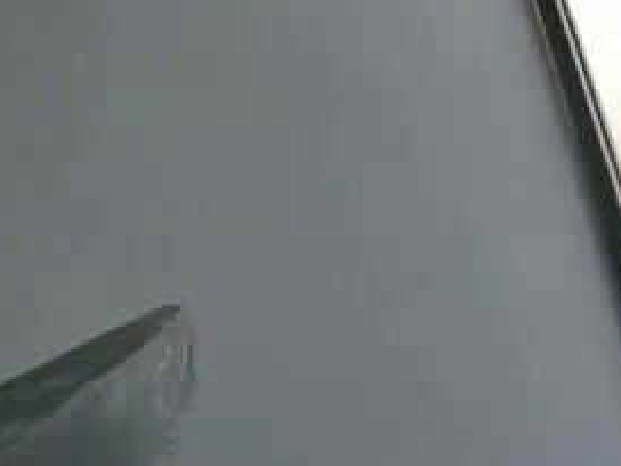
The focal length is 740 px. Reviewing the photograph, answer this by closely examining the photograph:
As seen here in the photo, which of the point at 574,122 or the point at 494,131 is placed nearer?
the point at 494,131

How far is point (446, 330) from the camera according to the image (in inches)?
17.14

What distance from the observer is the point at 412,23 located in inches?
19.94

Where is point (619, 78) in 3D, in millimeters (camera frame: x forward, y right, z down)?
(2312, 1018, -507)

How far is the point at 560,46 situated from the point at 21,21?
40.8 cm

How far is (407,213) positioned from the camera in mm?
448

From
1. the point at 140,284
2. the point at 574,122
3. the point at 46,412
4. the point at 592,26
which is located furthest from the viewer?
the point at 592,26

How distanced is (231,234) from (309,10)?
0.164 meters

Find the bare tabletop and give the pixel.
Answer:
[128,71]

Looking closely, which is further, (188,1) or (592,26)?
(592,26)

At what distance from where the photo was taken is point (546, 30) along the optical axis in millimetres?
591

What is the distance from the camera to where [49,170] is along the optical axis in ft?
1.132

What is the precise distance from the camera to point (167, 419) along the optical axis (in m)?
0.102

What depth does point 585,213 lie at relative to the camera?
0.541 metres

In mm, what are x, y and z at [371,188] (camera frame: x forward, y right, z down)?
(439, 37, -27)

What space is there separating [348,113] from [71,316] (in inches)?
7.96

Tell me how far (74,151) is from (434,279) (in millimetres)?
213

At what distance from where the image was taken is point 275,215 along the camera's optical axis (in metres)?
0.399
